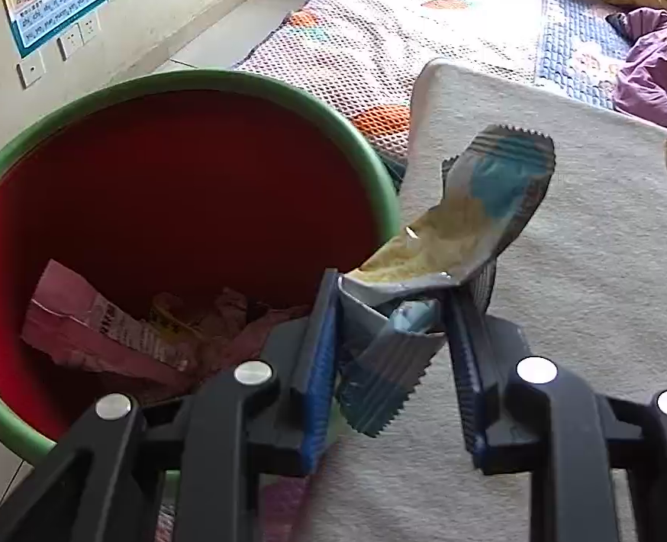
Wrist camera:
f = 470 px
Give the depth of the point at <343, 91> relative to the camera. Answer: approx. 85.9 cm
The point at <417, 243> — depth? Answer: approx. 11.4 cm
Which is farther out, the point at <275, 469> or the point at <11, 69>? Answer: the point at <11, 69>
